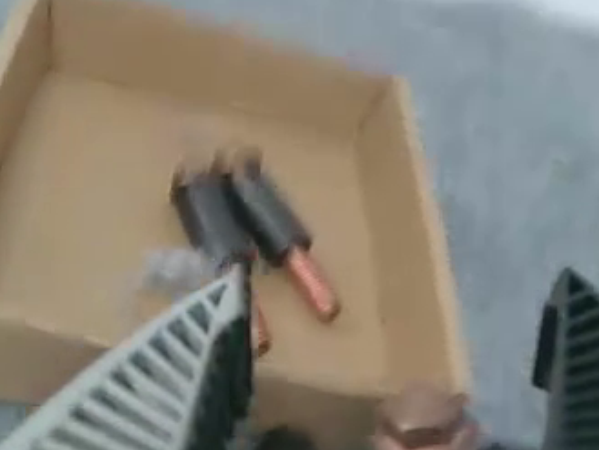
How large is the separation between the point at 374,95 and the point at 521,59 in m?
0.156

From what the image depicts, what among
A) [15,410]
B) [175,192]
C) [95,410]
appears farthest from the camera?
[175,192]

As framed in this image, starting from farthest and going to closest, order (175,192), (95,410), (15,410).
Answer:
(175,192) > (15,410) > (95,410)

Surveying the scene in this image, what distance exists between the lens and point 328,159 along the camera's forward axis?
33.2 cm

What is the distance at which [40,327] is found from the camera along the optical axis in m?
0.202

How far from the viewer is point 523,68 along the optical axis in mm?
441

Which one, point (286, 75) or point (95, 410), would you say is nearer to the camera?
point (95, 410)

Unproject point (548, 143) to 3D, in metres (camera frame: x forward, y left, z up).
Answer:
(0.395, -0.122, 0.040)

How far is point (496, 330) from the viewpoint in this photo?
294 mm

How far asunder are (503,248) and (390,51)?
0.435 feet

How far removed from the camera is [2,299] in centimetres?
24.2

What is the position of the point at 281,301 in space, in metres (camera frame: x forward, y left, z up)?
(0.275, 0.006, -0.025)

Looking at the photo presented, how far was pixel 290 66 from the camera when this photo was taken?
32.1 centimetres

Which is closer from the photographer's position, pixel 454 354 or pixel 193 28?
pixel 454 354

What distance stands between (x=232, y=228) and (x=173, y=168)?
0.044 m

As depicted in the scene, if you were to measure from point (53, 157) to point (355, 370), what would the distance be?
125 mm

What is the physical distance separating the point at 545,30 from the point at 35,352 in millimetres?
379

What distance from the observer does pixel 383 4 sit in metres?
0.443

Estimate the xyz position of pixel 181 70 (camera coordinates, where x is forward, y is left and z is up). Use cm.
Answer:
(32.2, 4.6, 6.1)

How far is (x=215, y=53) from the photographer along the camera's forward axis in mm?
317

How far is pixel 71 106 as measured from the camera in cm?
30.7

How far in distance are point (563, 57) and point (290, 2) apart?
6.56 inches

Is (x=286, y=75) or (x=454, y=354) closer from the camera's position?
(x=454, y=354)
